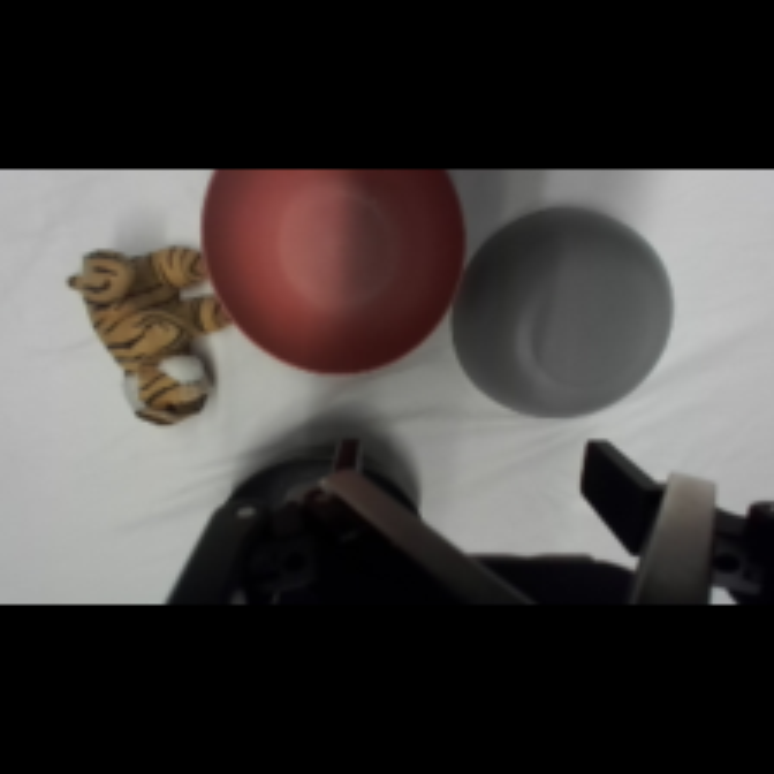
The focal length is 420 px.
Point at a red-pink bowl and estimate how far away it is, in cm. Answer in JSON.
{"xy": [333, 260], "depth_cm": 33.1}
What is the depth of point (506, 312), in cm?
30.1
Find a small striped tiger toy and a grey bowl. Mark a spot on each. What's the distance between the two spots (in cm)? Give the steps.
Small striped tiger toy: at (146, 333), depth: about 28.5 cm
Grey bowl: at (561, 312), depth: about 29.1 cm
Difference across the image: about 28.6 cm
Depth difference = 29.1 - 28.5 = 0.6 cm
Straight-line distance = sqrt(difference across the image^2 + depth difference^2) = sqrt(28.6^2 + 0.6^2) = 28.6 cm
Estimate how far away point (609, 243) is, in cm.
28.9
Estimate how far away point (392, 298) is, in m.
0.34
